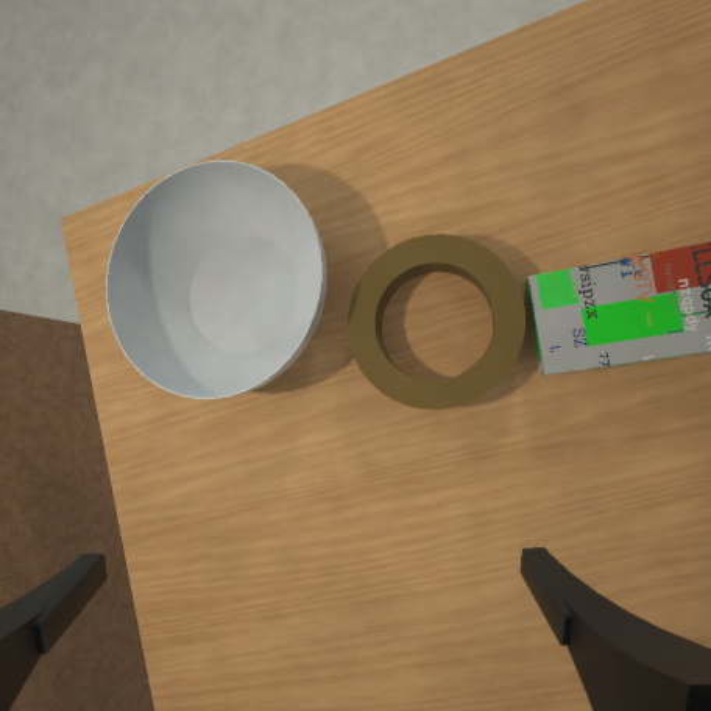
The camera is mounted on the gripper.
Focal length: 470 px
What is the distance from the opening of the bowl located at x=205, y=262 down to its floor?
approx. 48mm
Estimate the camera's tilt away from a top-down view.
approx. 15°
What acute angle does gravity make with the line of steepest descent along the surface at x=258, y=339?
approx. 89°
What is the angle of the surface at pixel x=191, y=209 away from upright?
approx. 39°
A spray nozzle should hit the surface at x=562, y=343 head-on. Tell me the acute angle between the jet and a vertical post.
approx. 0°
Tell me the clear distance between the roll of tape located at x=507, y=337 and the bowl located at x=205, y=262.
approx. 17mm
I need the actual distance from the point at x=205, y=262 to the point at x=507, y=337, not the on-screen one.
approx. 234mm
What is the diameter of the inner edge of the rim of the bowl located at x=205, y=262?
approx. 157mm
